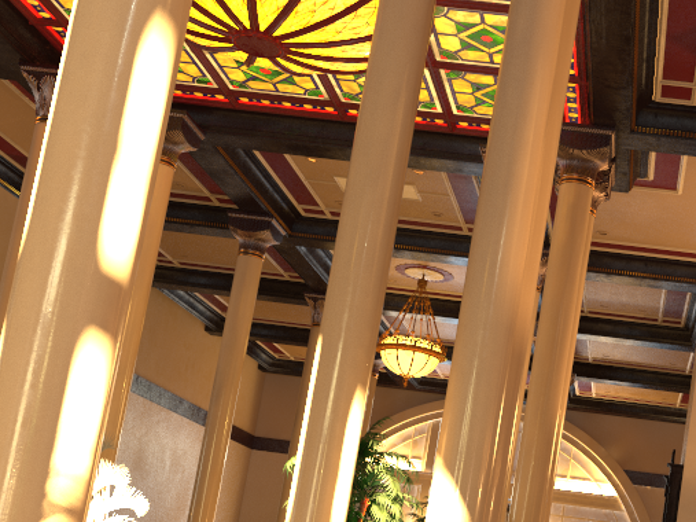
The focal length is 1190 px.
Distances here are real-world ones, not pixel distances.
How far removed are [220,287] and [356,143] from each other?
1496 centimetres

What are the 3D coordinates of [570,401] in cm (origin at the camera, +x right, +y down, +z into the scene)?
(525, 328, 2790)

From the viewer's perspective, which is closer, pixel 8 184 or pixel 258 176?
pixel 258 176

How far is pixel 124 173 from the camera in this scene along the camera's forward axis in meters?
4.02

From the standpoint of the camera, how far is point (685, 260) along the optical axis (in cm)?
1663

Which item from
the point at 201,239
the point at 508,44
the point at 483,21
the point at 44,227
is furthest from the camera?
the point at 201,239

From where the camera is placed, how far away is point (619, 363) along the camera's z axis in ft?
78.2

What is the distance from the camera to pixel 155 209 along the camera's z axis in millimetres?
14135

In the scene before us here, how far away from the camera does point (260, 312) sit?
25.1 meters

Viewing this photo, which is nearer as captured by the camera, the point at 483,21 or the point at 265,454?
the point at 483,21

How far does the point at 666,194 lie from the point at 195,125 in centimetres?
556

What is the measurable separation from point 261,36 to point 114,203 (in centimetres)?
734

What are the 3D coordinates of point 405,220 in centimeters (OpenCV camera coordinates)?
(83, -56, 1746)

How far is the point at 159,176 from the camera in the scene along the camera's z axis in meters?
14.2

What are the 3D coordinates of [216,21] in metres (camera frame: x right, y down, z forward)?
(-1.10, -2.01, 11.15)

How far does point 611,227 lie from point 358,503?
895 cm

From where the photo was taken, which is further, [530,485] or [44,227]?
[530,485]

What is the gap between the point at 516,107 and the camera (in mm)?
7440

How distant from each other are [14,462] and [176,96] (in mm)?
11167

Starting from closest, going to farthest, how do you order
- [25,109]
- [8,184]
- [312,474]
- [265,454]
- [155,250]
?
[312,474], [155,250], [25,109], [8,184], [265,454]

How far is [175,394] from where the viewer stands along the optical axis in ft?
82.2

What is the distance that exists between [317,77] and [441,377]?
1615 cm

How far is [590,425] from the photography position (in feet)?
93.1
